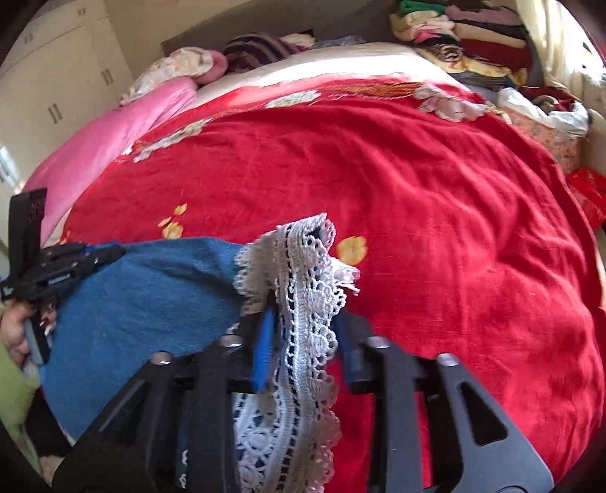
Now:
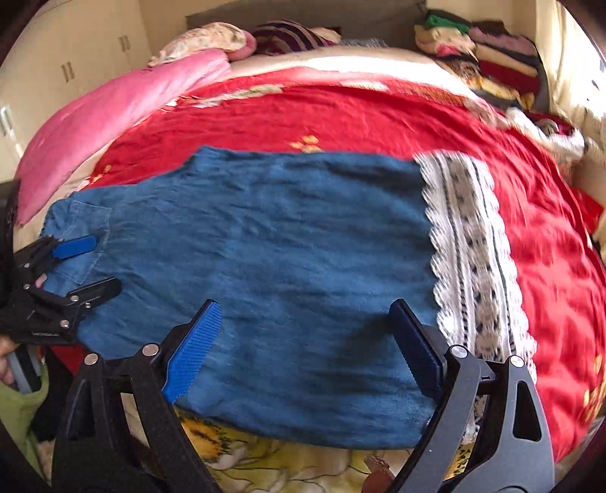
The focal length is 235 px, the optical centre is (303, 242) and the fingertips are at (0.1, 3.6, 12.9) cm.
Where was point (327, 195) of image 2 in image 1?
[147, 304]
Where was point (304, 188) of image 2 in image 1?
[134, 296]
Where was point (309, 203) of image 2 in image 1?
[135, 312]
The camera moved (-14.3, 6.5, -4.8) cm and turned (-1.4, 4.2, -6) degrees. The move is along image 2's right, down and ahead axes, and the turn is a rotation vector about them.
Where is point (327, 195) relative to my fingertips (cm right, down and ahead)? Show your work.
Same point in image 1: (147, 304)
Lens distortion: too large to triangulate
Depth ≈ 17.4 cm
Right of the camera = (x − centre x) × depth ÷ focal length = (327 − 303) × 17.4 ÷ 235 = 1.8 cm
Down from the camera = (y − centre y) × depth ÷ focal length = (195 − 242) × 17.4 ÷ 235 = -3.5 cm
From the fingertips = (right, down, depth) − fingertips = (1.8, -3.5, 17.4) − (0.1, 3.6, 12.9) = (1.7, -7.1, 4.5) cm
Is that point where the fingertips would close? no
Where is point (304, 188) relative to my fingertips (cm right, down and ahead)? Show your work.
Same point in image 1: (134, 296)
Lens distortion: too large to triangulate
Depth ≈ 18.0 cm
Right of the camera = (x − centre x) × depth ÷ focal length = (304 − 303) × 18.0 ÷ 235 = 0.1 cm
Down from the camera = (y − centre y) × depth ÷ focal length = (188 − 242) × 18.0 ÷ 235 = -4.1 cm
From the fingertips = (right, down, depth) − fingertips = (0.1, -4.1, 18.0) − (0.1, 3.6, 12.9) = (0.0, -7.7, 5.1) cm
Is that point where the fingertips would close? no
